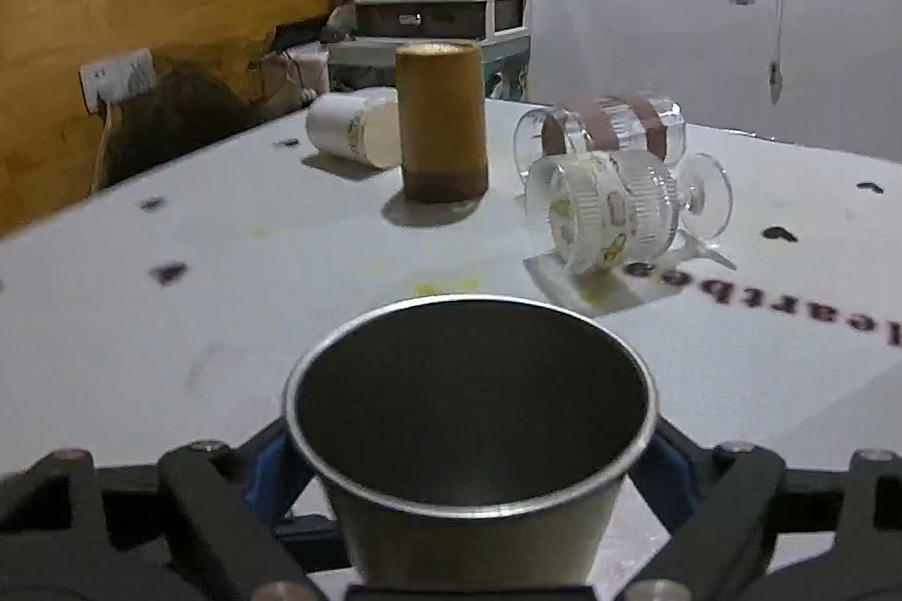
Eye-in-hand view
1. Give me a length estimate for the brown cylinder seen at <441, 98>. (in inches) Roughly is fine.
5
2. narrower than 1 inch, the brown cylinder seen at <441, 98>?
no
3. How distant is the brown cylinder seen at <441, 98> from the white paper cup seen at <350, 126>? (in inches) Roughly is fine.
5
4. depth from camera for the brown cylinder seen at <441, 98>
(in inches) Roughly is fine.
18
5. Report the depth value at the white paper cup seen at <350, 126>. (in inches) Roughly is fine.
22
